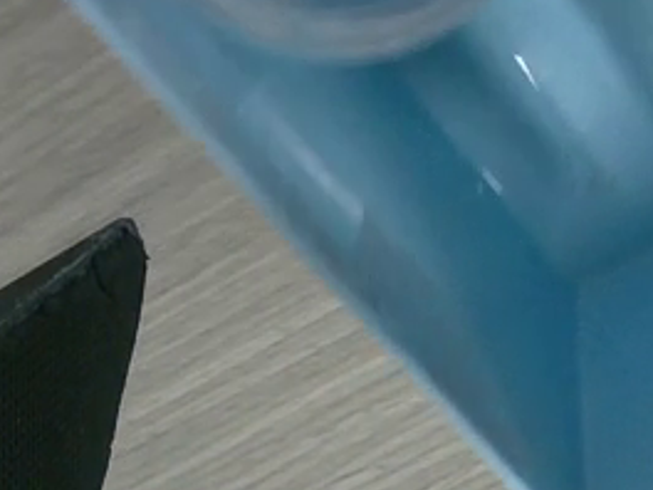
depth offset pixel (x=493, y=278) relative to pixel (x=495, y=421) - 2.6 centimeters
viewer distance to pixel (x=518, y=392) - 16.5 centimeters
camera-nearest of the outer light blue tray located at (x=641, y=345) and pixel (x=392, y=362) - The outer light blue tray located at (x=641, y=345)
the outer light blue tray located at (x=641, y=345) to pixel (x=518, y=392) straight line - 3.1 centimeters
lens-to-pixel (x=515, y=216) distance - 20.0 centimeters
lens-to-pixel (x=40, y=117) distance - 20.7 centimeters
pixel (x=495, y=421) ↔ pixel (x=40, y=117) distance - 11.4 centimeters
